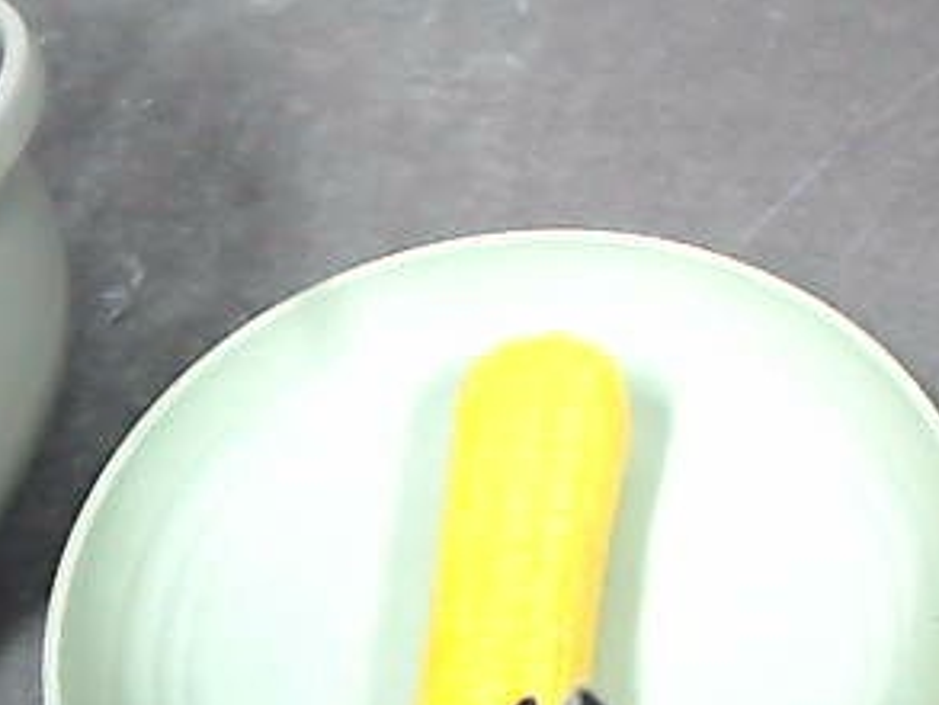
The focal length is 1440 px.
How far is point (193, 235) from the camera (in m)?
0.42
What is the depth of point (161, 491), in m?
0.34
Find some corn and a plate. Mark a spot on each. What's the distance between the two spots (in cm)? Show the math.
Corn: at (543, 418), depth: about 31.5 cm
Plate: at (799, 594), depth: about 32.3 cm
Offset across the image: about 7.0 cm
Depth offset = 32.3 - 31.5 = 0.8 cm
Total distance = sqrt(offset across the image^2 + depth offset^2) = sqrt(7.0^2 + 0.8^2) = 7.0 cm
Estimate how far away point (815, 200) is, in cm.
40.4
